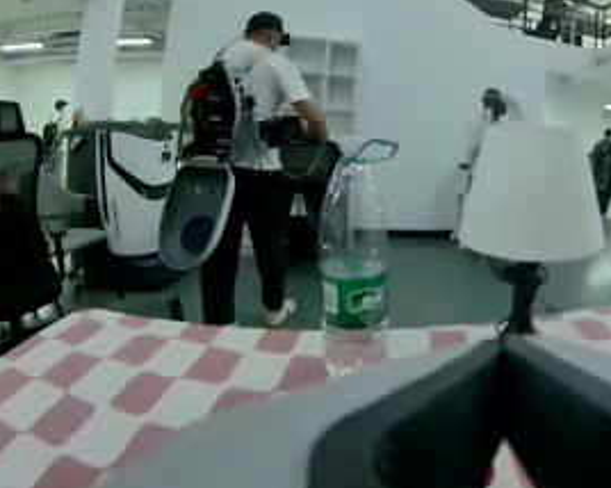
Of the two, the spot at pixel (603, 274) and the spot at pixel (450, 117), which is closest to the camera?
Answer: The spot at pixel (603, 274).
What's the camera's distance to the spot at pixel (609, 117)? I need it in centimetres. Round it. Spell it out.
Answer: Three hundred eighty-eight centimetres.
Report the point-to-point distance between the spot at pixel (402, 299) and the spot at pixel (372, 288). I need it in centimetres. Round it. Spell it out.
Answer: One hundred seventy-four centimetres.
depth of the spot at pixel (409, 240)
I need it in centimetres. Round it. Spell it out.
Answer: Three hundred eleven centimetres.
For this image, determine the depth of the spot at pixel (263, 249). I need it in centimetres. Round it. Spell it out.
Answer: One hundred seventy-eight centimetres.
what is distance of the spot at pixel (402, 299) to the camera
I need it in centimetres. Round it. Spell it out.
Answer: Two hundred eight centimetres.
does the spot at pixel (372, 288) sit further than 21 centimetres away from the lens
Answer: Yes.
From the spot at pixel (450, 117), how far is the spot at pixel (409, 240)? I need it in centimetres. Round it. Spell it out.
Answer: One hundred twenty centimetres.
